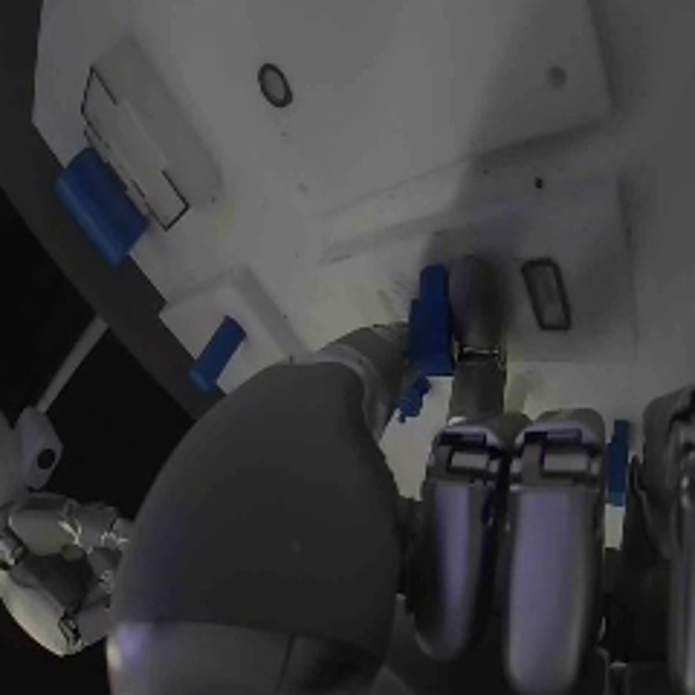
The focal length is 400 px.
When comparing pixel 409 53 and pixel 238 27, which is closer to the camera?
pixel 409 53

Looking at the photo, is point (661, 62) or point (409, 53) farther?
point (409, 53)

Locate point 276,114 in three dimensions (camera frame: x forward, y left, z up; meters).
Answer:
(0.125, 0.025, 0.063)

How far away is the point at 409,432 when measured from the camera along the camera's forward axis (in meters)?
0.242

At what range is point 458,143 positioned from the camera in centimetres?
9.7

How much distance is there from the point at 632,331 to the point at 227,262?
0.664 feet

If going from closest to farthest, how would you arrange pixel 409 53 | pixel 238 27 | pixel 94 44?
pixel 409 53 → pixel 238 27 → pixel 94 44

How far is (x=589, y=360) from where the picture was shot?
0.117 meters

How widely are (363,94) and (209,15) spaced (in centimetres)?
6.2

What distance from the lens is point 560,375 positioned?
0.140 meters

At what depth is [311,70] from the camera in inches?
4.21

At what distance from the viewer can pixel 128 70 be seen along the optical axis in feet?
0.472

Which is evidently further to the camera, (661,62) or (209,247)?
(209,247)

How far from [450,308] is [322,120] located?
6.2 centimetres

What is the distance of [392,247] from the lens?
0.447 ft

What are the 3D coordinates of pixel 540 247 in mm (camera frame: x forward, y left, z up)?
(103, -54, 24)

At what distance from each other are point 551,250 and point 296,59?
8.7 centimetres

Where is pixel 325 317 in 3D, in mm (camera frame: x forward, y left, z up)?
(205, 11, 13)

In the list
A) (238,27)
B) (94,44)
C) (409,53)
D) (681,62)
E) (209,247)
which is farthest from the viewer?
(209,247)

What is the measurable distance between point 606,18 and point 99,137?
21.6 centimetres

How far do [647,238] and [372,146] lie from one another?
0.083 m

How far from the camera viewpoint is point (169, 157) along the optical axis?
159mm

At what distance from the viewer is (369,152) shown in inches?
4.55
